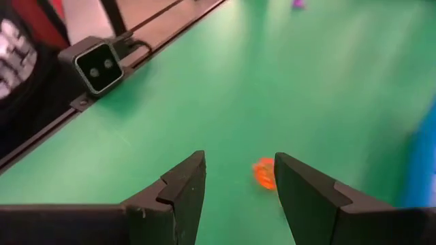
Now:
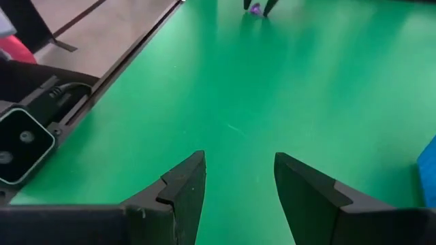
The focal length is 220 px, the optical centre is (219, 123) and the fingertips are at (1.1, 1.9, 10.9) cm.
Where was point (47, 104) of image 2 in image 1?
[122, 48]
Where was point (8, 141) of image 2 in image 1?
[97, 62]
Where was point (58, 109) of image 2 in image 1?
[128, 54]
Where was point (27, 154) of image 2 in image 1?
[106, 76]
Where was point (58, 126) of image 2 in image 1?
[126, 67]
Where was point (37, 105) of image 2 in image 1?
[116, 46]
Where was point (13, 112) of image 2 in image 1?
[103, 44]
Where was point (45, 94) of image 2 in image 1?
[123, 41]
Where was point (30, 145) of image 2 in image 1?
[109, 70]
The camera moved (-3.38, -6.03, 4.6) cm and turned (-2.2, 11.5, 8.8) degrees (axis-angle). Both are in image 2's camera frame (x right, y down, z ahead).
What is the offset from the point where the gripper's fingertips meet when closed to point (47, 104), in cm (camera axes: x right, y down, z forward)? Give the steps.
Same point in image 1: (122, 48)
Lens distortion: small
With the camera's turn undone = (122, 48) rotated by (2.2, -11.5, -8.8) degrees = (48, 50)
Parallax in y = 50 - 104 = -54 px
Pixels from centre = 50 - 123 = -73 px
Depth = (focal length * move down - pixels from centre * move ahead) / parallax = (220 * (-6.03) - (-73) * 4.6) / (-54) = (-1326.6 - (-335.8)) / (-54) = -990.8 / (-54) = 18.3 cm
Right of the camera: about -14.5 cm
Down from the camera: about -1.6 cm
Offset = (right, down, depth) - fingertips = (-14.5, -1.6, 18.3) - (1.1, 1.9, 10.9) = (-15.6, -3.5, 7.4) cm
Would closing now pinch that exact spot? no
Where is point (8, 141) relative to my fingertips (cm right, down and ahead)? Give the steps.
Same point in image 1: (97, 62)
Lens distortion: small
With the camera's turn undone = (97, 62) rotated by (2.2, -11.5, -8.8) degrees = (19, 69)
Parallax in y = 69 - 141 = -72 px
Pixels from centre = 69 - 123 = -54 px
Depth = (focal length * move down - pixels from centre * move ahead) / parallax = (220 * (-6.03) - (-54) * 4.6) / (-72) = (-1326.6 - (-248.4)) / (-72) = -1078.2 / (-72) = 15.0 cm
Right of the camera: about -14.6 cm
Down from the camera: about 1.2 cm
Offset = (right, down, depth) - fingertips = (-14.6, 1.2, 15.0) - (1.1, 1.9, 10.9) = (-15.7, -0.7, 4.1) cm
Would closing now pinch that exact spot? no
